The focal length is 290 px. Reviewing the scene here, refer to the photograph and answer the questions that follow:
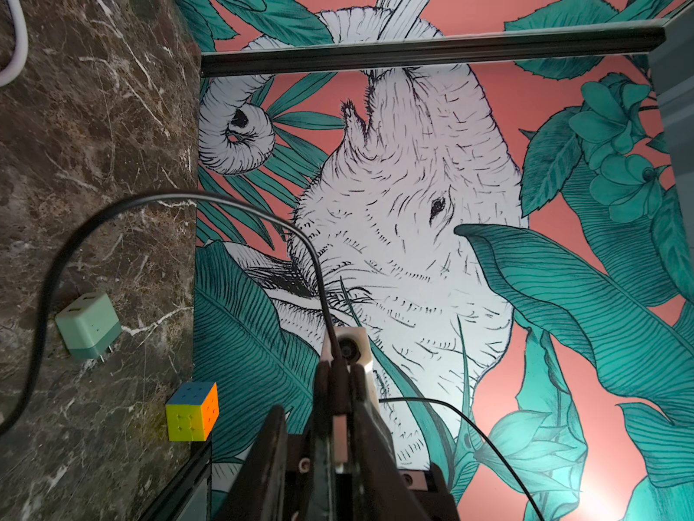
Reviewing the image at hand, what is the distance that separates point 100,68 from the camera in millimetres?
288

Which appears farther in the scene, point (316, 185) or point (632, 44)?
point (632, 44)

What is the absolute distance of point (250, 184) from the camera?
0.614 metres

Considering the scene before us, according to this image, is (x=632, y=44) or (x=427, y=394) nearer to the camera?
(x=427, y=394)

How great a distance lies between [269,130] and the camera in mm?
629

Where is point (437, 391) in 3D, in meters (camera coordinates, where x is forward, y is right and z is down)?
(0.588, 0.169, 0.234)

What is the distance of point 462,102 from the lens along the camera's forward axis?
653mm

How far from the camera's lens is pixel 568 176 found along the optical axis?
2.112 feet

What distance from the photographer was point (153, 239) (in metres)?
0.380

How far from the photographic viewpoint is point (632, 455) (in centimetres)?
59.3

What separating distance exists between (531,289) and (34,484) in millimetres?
737

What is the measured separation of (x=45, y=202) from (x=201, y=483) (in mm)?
507

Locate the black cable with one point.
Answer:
(46, 297)

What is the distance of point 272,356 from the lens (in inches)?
22.76

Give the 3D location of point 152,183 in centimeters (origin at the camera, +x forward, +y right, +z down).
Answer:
(38.2, -27.5, -10.2)

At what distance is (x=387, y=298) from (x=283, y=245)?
23.6cm

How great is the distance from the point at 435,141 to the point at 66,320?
660 mm

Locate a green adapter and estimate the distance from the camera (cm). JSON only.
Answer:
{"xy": [89, 324], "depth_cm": 24.3}

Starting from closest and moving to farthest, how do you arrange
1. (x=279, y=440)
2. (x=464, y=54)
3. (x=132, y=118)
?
(x=279, y=440), (x=132, y=118), (x=464, y=54)
